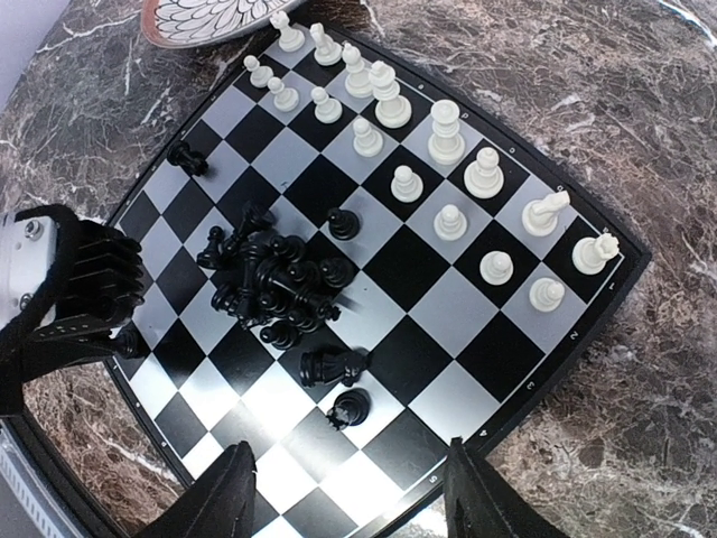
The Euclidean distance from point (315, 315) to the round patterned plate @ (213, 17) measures 10.8 in.
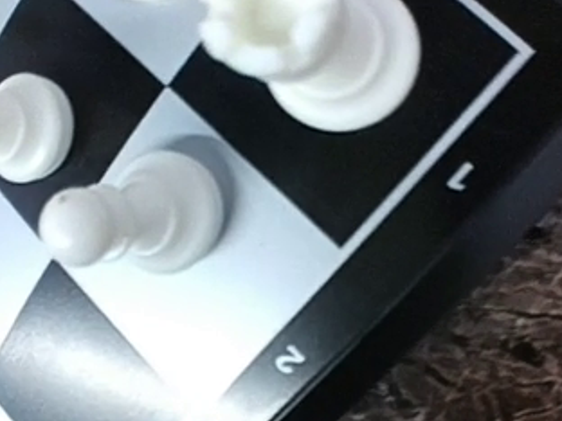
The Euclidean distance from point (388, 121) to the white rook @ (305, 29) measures 0.6 in.
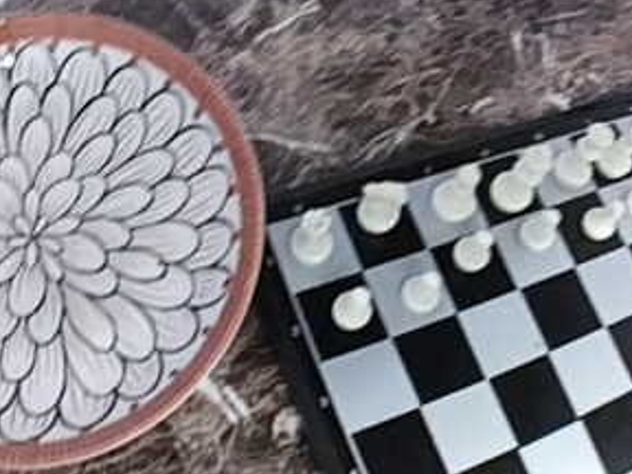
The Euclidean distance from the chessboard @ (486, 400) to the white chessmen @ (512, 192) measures 3.8 in.
